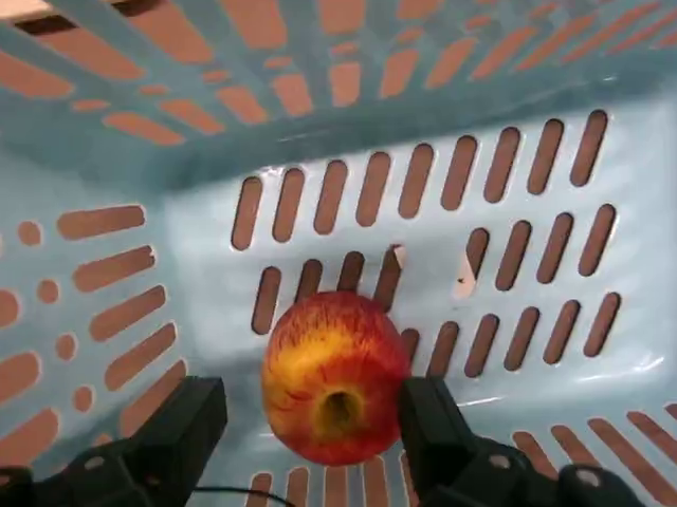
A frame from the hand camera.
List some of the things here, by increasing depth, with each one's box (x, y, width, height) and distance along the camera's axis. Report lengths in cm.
1. red apple: [262, 292, 148, 174], 15.9 cm
2. light blue plastic basket: [0, 0, 677, 507], 19.2 cm

